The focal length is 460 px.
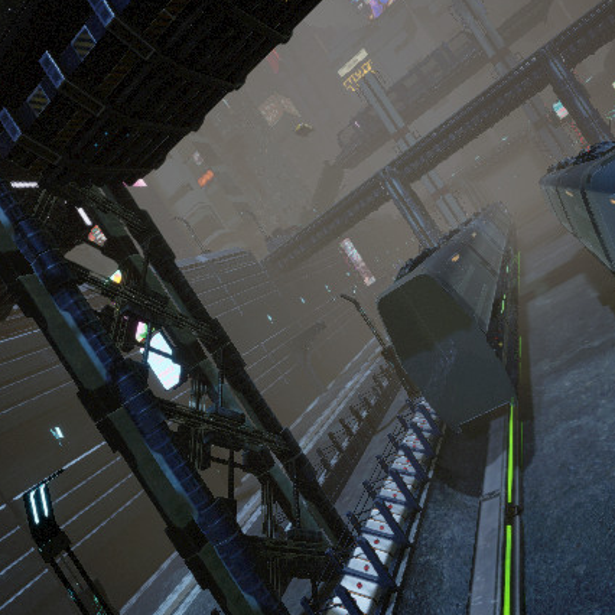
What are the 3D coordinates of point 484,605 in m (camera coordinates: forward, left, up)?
(8.08, -3.14, -5.19)

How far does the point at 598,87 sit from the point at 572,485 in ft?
258

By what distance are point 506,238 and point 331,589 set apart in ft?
101

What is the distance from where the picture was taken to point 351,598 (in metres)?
8.37

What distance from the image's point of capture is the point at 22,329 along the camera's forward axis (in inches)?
906

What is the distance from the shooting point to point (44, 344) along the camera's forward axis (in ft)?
74.9

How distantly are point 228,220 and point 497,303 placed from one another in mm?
62855

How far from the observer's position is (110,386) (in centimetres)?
881

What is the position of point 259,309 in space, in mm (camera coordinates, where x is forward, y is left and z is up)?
(36898, 3509, -44)

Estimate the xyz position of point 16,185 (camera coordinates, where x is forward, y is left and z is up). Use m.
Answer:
(10.77, 6.25, 2.71)

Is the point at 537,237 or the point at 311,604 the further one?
the point at 537,237

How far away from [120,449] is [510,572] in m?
7.89

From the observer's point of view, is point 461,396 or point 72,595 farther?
point 461,396

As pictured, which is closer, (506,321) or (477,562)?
(477,562)

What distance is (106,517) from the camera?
21.3 meters

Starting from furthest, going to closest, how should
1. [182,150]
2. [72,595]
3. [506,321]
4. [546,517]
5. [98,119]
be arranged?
1. [182,150]
2. [506,321]
3. [546,517]
4. [98,119]
5. [72,595]

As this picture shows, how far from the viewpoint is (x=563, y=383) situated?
49.3 ft

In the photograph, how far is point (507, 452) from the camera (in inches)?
477

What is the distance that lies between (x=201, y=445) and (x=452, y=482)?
7005 millimetres

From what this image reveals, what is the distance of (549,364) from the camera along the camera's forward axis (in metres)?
17.1

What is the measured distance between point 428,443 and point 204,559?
23.3 ft

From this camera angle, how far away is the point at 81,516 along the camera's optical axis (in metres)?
20.4

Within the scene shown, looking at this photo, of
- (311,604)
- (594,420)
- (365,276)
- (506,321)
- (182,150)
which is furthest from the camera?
(182,150)
